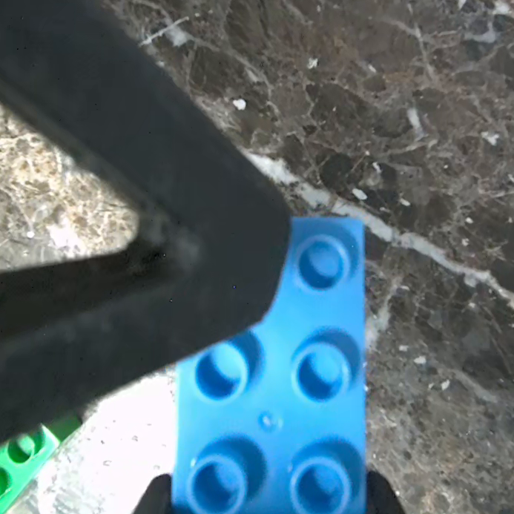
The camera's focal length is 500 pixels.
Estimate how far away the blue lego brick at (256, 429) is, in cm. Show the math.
True span ≈ 2.9 cm
Edges: (179, 429), (365, 429)
Span in the image = 365 - 179 = 186 px
Distance = focal length · true span / span in the image = 500 · 2.9 / 186 = 7.8 cm
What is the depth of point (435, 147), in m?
0.187
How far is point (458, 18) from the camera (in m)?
0.191
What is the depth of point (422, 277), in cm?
18.3
